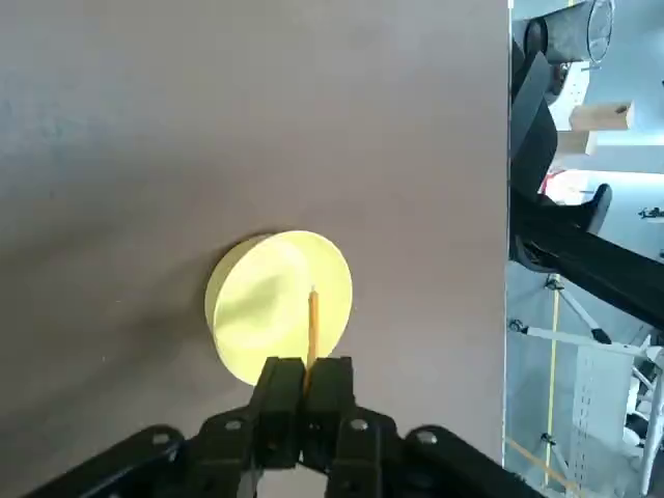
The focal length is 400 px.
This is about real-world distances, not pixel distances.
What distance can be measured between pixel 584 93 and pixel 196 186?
2294mm

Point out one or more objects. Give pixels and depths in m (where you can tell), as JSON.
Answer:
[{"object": "yellow cup", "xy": [275, 306], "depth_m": 0.337}, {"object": "thin orange handle", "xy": [312, 324]}]

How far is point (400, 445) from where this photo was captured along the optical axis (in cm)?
10.3

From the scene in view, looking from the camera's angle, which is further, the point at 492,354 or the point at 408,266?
the point at 492,354

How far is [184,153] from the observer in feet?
0.88

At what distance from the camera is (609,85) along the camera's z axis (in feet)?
7.66

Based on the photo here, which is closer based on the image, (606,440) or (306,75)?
(306,75)

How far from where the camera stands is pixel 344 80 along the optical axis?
33.8cm

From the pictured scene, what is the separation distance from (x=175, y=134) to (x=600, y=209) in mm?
1195

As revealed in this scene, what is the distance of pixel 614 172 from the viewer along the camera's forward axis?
6.091 ft

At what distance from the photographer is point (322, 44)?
1.039 ft

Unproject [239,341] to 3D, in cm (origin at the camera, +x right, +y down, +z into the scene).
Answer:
(-7.6, 7.0, 31.8)

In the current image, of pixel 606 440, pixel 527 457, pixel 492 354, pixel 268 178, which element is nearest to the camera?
pixel 268 178

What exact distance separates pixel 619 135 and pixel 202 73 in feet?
8.14

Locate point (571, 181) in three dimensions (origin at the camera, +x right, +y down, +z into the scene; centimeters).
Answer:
(124.7, -38.2, 210.5)

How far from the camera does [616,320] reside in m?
3.02

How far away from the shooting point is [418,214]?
1.423 feet

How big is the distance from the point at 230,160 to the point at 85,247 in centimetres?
11.0
